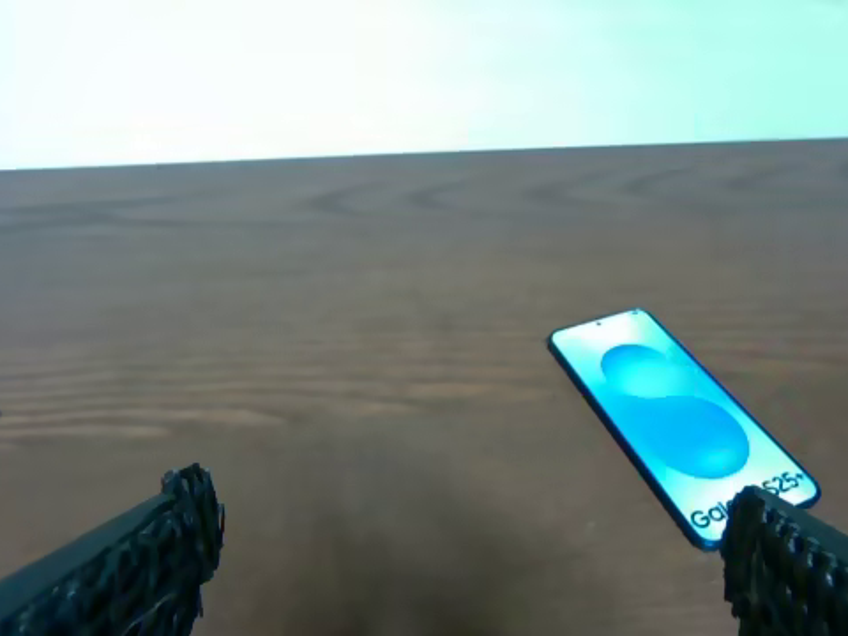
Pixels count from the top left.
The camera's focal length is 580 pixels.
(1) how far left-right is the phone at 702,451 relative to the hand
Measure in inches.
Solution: Right 4.8 inches
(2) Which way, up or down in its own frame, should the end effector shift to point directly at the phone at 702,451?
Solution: Down
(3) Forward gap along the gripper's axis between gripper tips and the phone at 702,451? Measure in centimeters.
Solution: 16.8 centimeters
